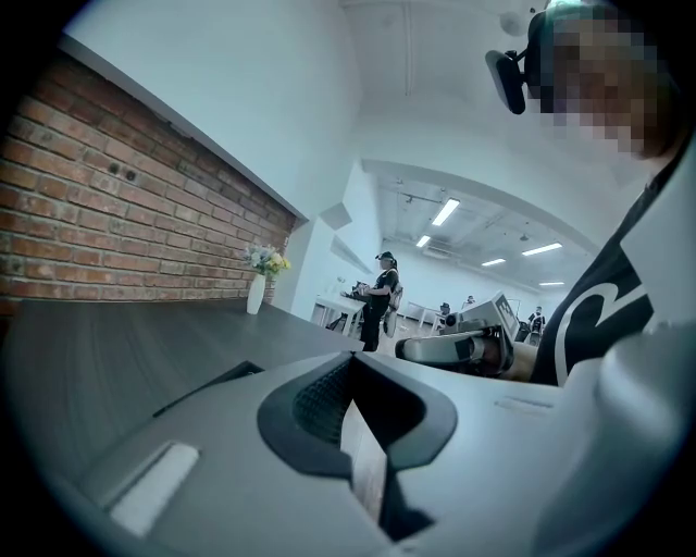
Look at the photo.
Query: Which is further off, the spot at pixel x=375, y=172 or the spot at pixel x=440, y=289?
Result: The spot at pixel x=440, y=289
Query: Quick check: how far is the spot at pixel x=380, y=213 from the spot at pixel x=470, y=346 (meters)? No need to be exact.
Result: About 4.5 m
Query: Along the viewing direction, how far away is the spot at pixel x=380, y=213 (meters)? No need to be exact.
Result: About 4.2 m
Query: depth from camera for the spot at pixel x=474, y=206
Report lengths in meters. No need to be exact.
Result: About 2.8 m
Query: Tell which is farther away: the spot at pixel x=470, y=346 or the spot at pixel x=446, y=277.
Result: The spot at pixel x=446, y=277
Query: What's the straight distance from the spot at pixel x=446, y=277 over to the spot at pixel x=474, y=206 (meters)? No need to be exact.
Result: About 2.9 m
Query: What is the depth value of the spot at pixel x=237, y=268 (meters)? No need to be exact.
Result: About 0.9 m
